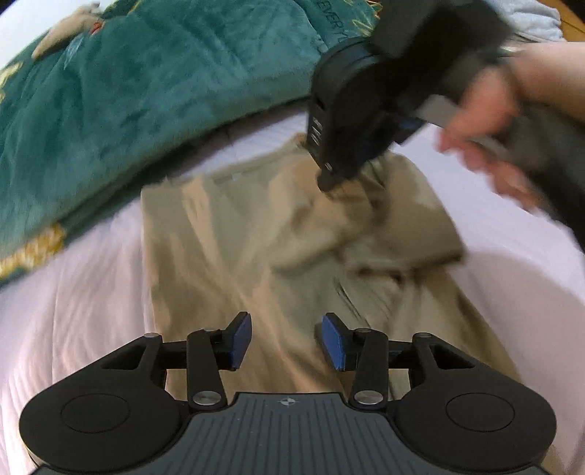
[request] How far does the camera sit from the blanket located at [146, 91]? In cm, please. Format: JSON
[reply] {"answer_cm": 26.1}
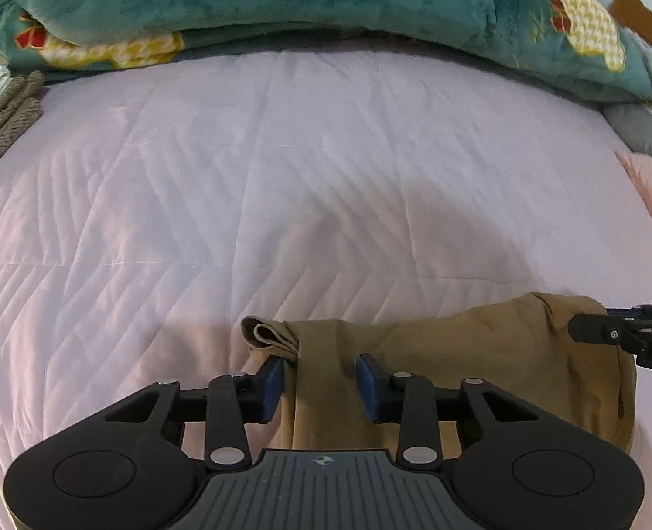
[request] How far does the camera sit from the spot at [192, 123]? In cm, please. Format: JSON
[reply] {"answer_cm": 20.9}
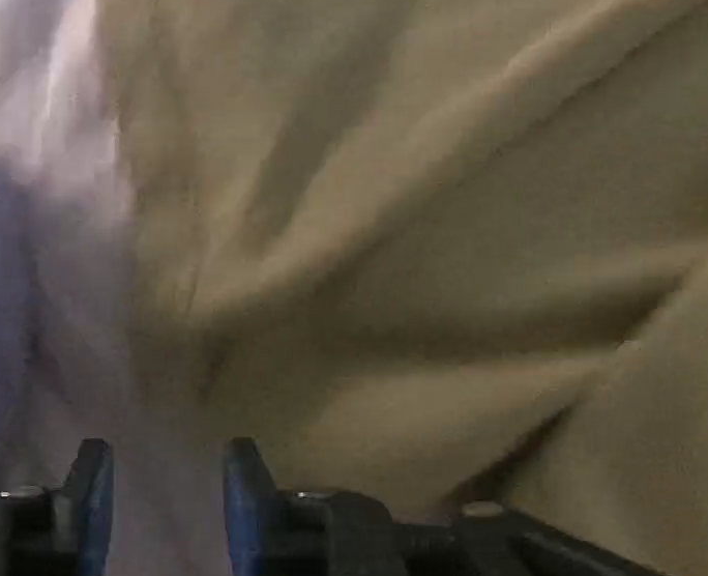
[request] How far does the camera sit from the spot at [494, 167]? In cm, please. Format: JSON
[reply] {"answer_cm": 21.0}
